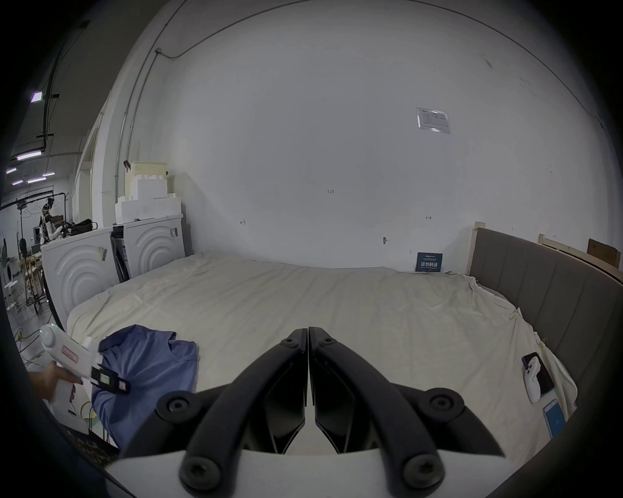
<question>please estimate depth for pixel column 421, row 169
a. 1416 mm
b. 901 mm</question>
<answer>b</answer>
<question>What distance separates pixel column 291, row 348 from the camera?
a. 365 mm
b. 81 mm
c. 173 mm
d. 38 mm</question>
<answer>b</answer>
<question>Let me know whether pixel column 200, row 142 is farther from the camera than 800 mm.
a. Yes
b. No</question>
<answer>a</answer>
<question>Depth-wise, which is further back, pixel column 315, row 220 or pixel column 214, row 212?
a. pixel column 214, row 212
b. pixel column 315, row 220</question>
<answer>a</answer>
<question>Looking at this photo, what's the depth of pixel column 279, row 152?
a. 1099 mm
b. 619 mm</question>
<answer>a</answer>
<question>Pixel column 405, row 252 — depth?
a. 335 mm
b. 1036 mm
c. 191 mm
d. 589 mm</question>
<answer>b</answer>
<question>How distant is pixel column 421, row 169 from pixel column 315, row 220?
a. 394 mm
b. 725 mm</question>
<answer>b</answer>
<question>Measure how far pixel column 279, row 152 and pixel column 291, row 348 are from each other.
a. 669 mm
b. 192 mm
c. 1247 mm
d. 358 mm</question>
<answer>c</answer>
